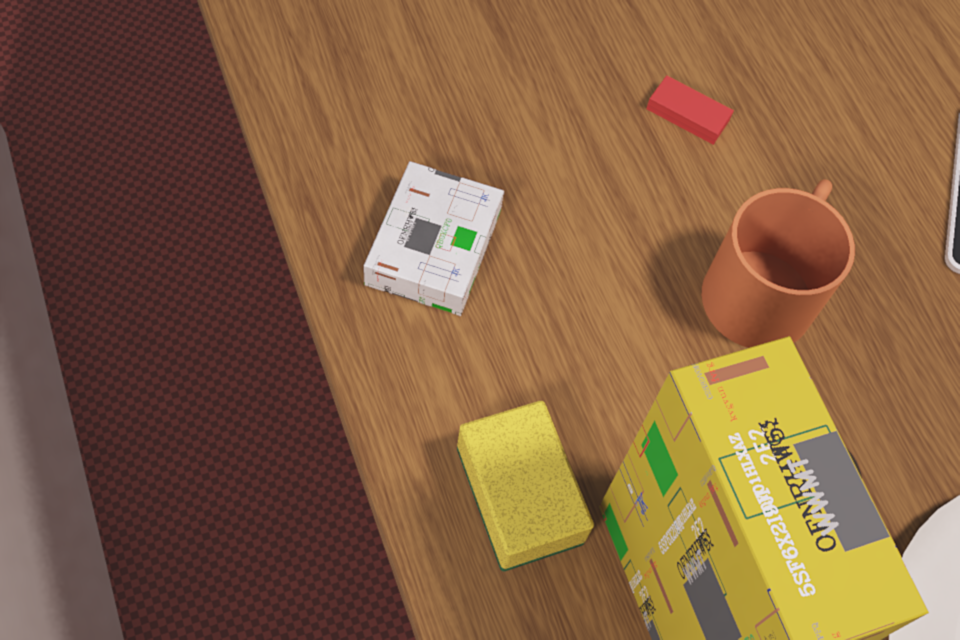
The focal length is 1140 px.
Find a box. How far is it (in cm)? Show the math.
Location: (433, 238)
Endpoints: (409, 298), (455, 176)
Apparent size = sqrt((455 - 409)^2 + (298 - 176)^2) = 130 px
Real size ≈ 9.2 cm
Depth = focal length * real size / apparent size = 1140 * 9.2 / 130 = 80.7 cm
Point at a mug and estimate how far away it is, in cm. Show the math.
Location: (784, 256)
Endpoints: (725, 336), (831, 188)
Apparent size = sqrt((831 - 725)^2 + (336 - 188)^2) = 182 px
Real size ≈ 11.9 cm
Depth = focal length * real size / apparent size = 1140 * 11.9 / 182 = 74.5 cm
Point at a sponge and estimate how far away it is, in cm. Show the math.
Location: (523, 485)
Endpoints: (498, 413), (550, 555)
Apparent size = sqrt((550 - 498)^2 + (555 - 413)^2) = 151 px
Real size ≈ 9.0 cm
Depth = focal length * real size / apparent size = 1140 * 9.0 / 151 = 67.9 cm
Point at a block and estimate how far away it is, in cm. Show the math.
Location: (689, 109)
Endpoints: (655, 91), (723, 127)
Apparent size = sqrt((723 - 655)^2 + (127 - 91)^2) = 77 px
Real size ≈ 5.7 cm
Depth = focal length * real size / apparent size = 1140 * 5.7 / 77 = 84.4 cm
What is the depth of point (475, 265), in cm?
75.7
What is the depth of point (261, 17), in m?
0.874
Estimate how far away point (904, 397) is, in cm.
76.4
